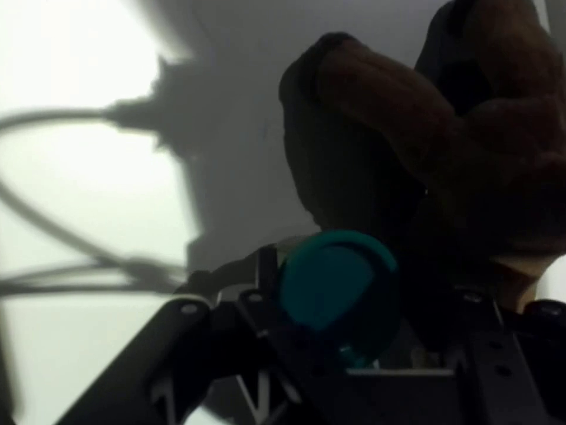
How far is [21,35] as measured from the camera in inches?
7.23

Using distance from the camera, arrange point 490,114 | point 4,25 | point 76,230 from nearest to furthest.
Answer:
point 490,114 < point 4,25 < point 76,230

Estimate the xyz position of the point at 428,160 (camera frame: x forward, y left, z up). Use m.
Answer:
(0.159, -0.052, 0.019)

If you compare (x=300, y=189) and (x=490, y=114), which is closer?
(x=490, y=114)

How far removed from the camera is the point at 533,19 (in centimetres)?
17.3

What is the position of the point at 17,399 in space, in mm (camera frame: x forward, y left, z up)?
(226, 143, -101)

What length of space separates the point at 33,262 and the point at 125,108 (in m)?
0.090

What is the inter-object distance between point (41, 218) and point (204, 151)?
85 mm

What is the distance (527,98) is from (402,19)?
0.081 m

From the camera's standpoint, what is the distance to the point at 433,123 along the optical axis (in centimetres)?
15.7

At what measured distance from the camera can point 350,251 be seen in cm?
16.5

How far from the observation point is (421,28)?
0.215 metres

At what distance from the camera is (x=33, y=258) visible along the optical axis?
20.9cm

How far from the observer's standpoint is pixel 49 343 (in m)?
0.221

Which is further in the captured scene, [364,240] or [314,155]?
[314,155]

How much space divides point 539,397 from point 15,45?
221 mm

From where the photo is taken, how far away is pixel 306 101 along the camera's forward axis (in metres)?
0.213

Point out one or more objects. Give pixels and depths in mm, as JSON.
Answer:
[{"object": "tub", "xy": [332, 277], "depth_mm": 164}]
